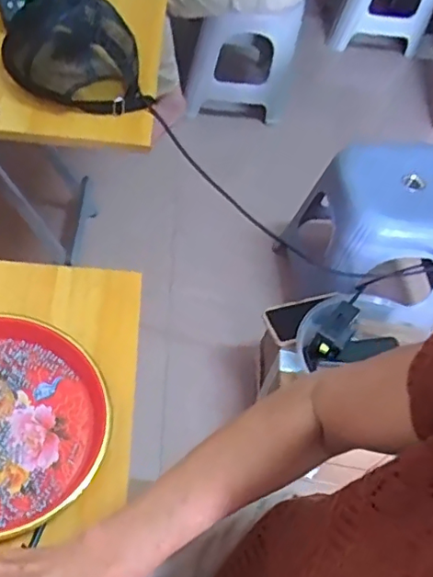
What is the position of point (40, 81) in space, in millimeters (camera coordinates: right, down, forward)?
(-247, -276, 749)

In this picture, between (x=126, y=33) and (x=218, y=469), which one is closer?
(x=218, y=469)

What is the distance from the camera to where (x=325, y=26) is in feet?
7.066

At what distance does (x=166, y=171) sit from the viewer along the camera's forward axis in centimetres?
124.3

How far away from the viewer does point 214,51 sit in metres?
1.688

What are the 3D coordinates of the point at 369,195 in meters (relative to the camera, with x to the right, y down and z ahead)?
(0.274, -0.161, 1.154)

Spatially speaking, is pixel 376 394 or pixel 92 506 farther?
pixel 92 506

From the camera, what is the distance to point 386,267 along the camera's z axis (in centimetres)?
113.4

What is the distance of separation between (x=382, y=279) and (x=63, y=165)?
2.411 feet

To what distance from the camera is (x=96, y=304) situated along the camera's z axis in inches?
22.01

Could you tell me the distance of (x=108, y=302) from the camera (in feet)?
1.852

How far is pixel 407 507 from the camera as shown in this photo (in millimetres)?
270

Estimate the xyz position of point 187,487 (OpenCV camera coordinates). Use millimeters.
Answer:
(-21, 139, 348)

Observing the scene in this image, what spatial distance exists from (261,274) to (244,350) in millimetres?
254

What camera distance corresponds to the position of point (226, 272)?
133.5cm

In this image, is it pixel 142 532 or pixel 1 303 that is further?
pixel 1 303

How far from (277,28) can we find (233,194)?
0.532 metres

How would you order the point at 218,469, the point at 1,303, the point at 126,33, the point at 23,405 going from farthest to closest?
the point at 126,33 > the point at 1,303 > the point at 23,405 > the point at 218,469

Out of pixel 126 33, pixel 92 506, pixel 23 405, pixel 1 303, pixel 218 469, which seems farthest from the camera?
pixel 126 33

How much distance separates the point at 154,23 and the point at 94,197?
37.7 cm

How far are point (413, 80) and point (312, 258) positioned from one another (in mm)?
1087

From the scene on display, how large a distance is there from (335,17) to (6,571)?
226.6 cm

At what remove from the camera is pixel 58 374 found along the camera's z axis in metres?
0.492
